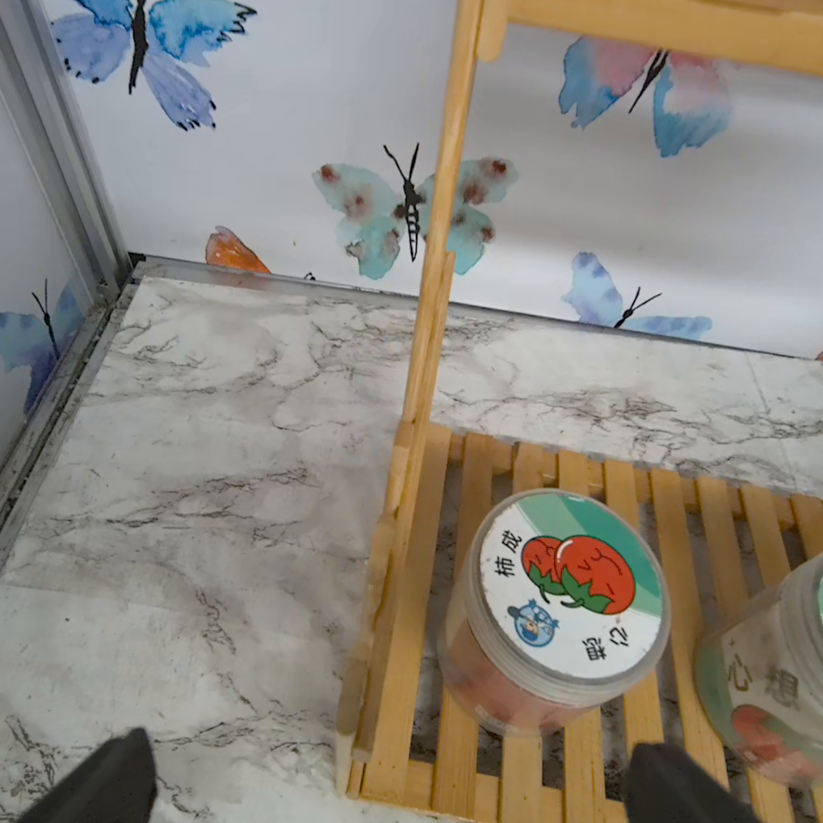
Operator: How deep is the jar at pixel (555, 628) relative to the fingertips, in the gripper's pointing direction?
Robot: 9.4 centimetres
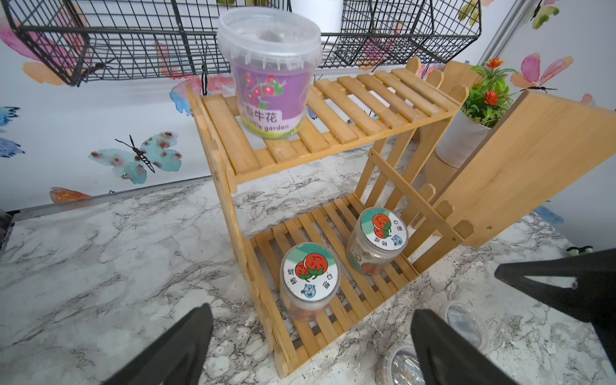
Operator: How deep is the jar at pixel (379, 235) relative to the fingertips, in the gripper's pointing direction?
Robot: 21.5 centimetres
